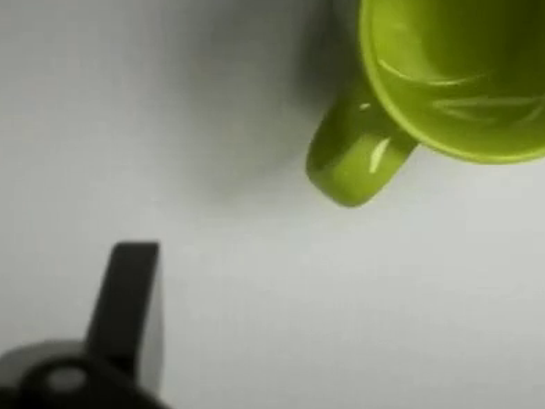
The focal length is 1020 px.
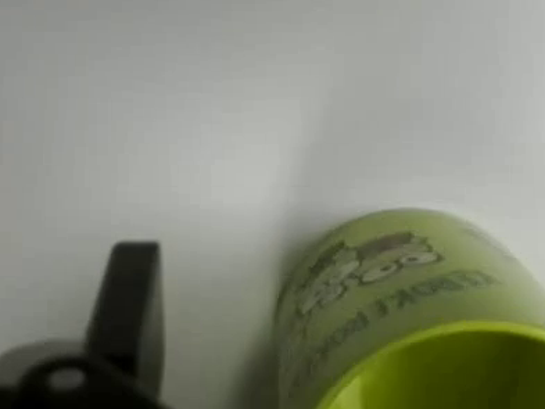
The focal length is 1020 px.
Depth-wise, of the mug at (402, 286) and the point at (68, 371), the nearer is the point at (68, 371).
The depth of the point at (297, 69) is 30.4 cm.
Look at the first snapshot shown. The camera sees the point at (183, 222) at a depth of 40.3 cm.
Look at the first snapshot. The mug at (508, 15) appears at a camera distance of 36.8 cm.
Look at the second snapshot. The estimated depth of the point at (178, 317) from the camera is 32.5 cm.
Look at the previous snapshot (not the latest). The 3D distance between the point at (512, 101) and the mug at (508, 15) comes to 4.1 cm.
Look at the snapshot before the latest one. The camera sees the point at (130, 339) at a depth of 12.7 cm.
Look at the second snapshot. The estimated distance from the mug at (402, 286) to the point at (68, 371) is 14.6 cm.
